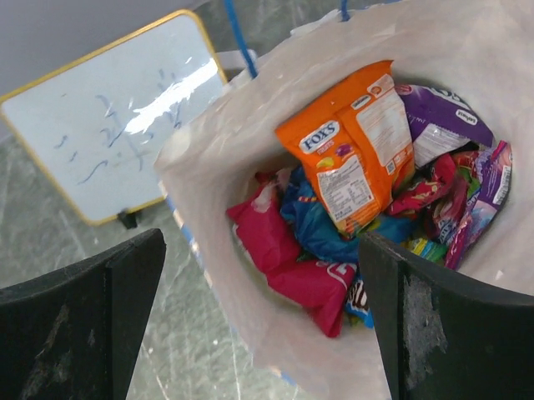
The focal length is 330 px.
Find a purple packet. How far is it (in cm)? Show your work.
Location: (485, 204)
Edge pixels: (466, 251), (509, 145)
Apparent size = √((509 - 466)² + (251 - 145)²) = 114 px
True size ≈ 10.5 cm
Distance from the camera = focal length × true size / apparent size = 330 × 10.5 / 114 = 30.4 cm
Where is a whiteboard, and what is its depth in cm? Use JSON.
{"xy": [93, 122], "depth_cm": 43.6}
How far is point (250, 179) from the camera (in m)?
0.432
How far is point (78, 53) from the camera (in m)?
0.505
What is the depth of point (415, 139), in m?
0.354
